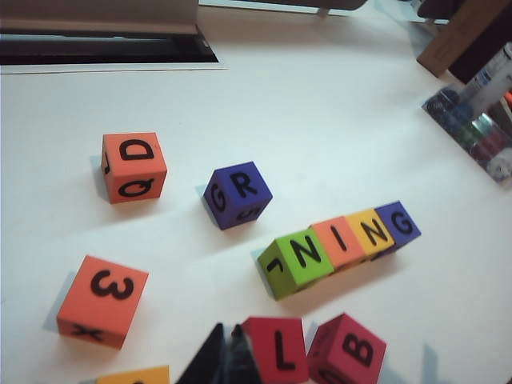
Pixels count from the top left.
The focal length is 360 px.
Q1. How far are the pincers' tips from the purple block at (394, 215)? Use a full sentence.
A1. Measured from the fingertips, the purple block at (394, 215) is 39.9 cm away.

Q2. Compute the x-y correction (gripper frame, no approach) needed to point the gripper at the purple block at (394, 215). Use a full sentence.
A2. To line the gripper up with the purple block at (394, 215) in its own frame, it should move 17.0 cm to the right and 16.5 cm down.

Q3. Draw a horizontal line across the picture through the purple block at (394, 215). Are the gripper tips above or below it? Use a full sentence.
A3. In the picture, the gripper tips are below the purple block at (394, 215).

